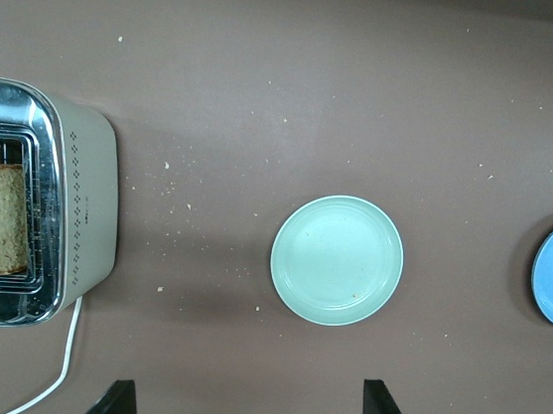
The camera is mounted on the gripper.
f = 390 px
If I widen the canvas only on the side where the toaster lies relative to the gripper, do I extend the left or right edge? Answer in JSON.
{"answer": "left"}

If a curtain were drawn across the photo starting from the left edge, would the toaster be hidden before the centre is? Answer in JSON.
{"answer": "yes"}

